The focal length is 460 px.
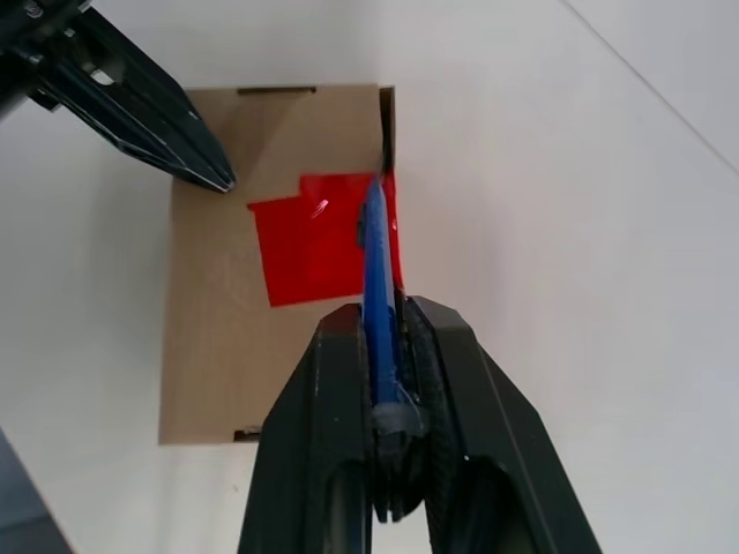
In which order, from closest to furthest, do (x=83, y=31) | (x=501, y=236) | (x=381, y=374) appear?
(x=381, y=374) < (x=83, y=31) < (x=501, y=236)

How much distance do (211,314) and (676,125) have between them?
27.5 centimetres

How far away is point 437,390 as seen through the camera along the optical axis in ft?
0.214

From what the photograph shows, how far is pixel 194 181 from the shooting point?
0.156 metres

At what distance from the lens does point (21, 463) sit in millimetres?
209

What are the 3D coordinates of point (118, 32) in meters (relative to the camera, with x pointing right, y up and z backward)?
(-0.077, 0.077, -0.142)

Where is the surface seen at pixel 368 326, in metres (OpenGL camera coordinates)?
(0.001, -0.009, -0.078)

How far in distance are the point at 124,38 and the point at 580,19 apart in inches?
10.16

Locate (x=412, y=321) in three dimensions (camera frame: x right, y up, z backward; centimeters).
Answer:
(0.9, -0.8, -8.0)

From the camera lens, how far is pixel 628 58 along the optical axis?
26.8cm

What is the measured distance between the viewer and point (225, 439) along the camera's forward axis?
132 millimetres

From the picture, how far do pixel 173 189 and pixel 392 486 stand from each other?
0.443 feet

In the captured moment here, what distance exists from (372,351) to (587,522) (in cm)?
3.7

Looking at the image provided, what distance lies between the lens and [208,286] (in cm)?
14.9

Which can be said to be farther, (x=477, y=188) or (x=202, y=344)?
(x=477, y=188)

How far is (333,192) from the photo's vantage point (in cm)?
15.7

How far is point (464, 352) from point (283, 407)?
28 millimetres

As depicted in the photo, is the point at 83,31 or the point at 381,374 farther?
the point at 83,31

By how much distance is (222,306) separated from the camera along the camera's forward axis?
0.146m

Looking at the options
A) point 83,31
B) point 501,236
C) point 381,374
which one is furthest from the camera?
point 501,236

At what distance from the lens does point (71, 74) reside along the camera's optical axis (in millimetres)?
134

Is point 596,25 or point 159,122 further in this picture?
point 596,25
